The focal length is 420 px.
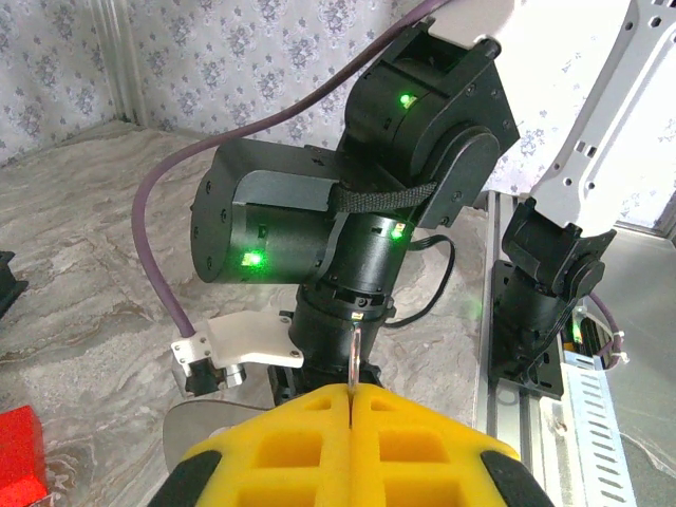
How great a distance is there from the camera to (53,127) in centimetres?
70.9

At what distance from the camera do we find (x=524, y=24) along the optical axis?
0.628 feet

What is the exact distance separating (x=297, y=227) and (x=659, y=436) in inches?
15.63

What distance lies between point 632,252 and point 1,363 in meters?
0.78

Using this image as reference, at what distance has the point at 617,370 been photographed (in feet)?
1.42

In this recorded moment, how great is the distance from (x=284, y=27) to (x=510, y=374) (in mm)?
625

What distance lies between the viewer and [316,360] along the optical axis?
0.26 meters

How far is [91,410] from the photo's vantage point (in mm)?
335

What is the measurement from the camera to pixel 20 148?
2.172 ft

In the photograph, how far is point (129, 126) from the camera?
2.523 feet

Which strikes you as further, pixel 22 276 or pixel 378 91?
pixel 22 276

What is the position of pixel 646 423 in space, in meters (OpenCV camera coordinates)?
(0.285, 0.158, 0.384)

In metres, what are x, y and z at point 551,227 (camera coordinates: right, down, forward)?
(0.187, -0.024, 0.368)

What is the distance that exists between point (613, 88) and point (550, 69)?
12.7 centimetres

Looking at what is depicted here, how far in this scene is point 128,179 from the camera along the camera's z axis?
24.56 inches

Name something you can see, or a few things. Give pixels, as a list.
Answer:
- keyring [357,353]

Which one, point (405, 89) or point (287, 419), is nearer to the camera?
point (287, 419)

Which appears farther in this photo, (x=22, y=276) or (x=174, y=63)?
(x=174, y=63)
